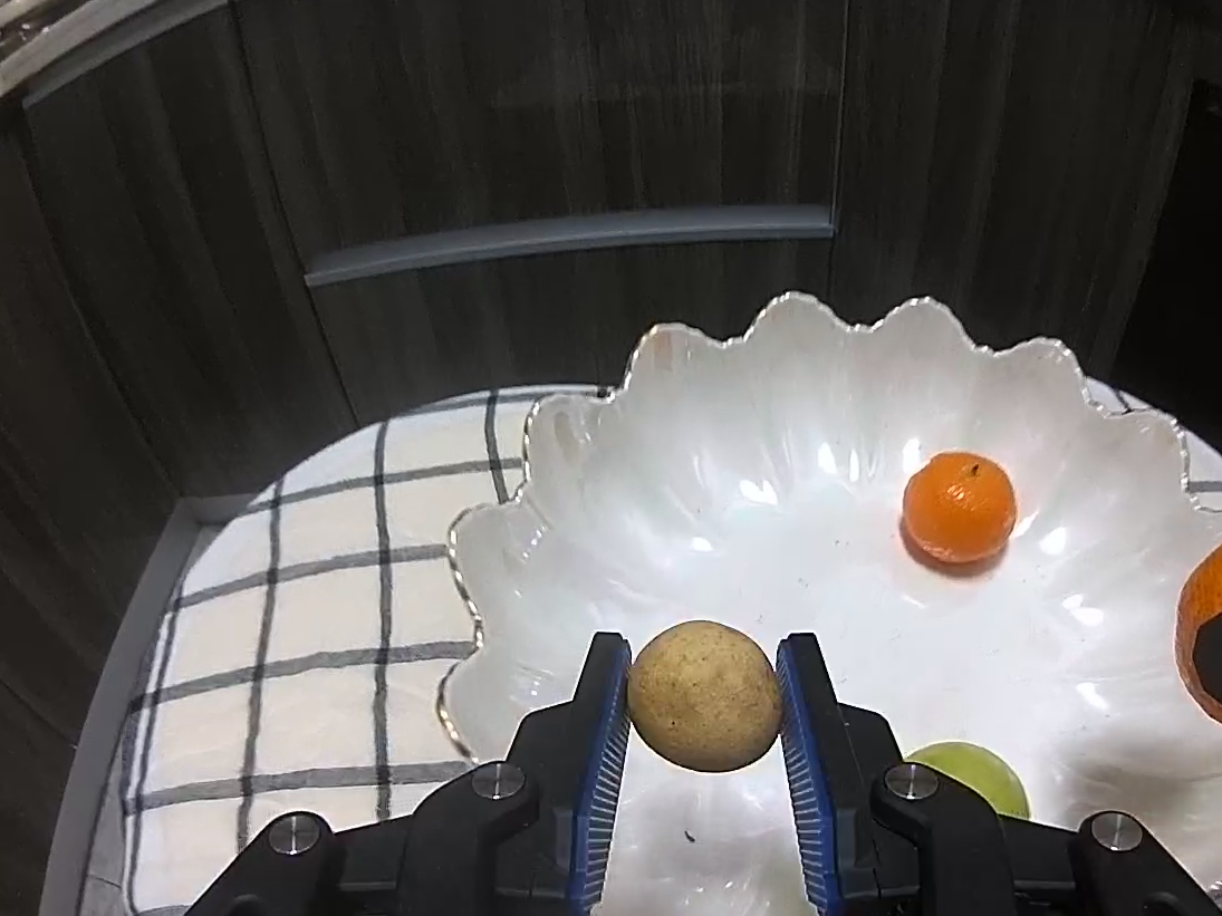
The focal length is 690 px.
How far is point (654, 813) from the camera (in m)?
0.199
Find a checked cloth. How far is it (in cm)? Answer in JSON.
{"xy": [288, 614], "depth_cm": 26.6}
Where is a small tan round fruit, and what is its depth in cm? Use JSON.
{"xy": [702, 695], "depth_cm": 10.5}
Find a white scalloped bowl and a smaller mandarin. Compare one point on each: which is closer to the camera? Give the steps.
White scalloped bowl: pixel (800, 401), depth ~ 30.6 cm
Smaller mandarin: pixel (958, 504), depth ~ 25.6 cm
Comparison: 25.6 < 30.6
Closer to the camera: smaller mandarin
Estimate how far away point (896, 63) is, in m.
0.559
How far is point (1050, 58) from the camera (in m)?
0.547
